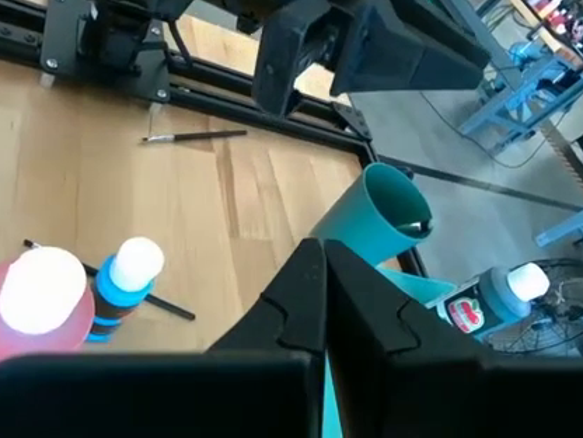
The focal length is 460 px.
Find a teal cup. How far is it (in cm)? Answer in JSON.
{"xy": [376, 219], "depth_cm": 39.3}
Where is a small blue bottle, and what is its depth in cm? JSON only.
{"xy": [131, 270], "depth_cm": 26.5}
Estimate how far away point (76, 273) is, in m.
0.178
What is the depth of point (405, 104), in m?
3.082
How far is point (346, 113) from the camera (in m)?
0.679
